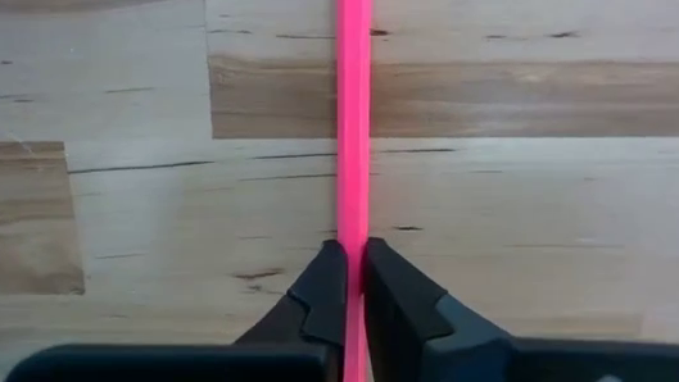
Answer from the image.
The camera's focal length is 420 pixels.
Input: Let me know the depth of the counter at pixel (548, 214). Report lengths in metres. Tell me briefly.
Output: It's 0.105 m away.
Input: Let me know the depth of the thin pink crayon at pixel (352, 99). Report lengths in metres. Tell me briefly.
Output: It's 0.096 m away.
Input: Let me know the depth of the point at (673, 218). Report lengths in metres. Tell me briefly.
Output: It's 0.105 m away.
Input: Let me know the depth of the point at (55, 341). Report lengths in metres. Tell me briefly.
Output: It's 0.118 m away.
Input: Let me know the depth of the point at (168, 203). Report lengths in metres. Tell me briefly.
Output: It's 0.107 m away.
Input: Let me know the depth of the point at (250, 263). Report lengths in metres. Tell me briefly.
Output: It's 0.110 m away.
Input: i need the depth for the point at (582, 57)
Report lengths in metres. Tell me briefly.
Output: 0.097 m, roughly.
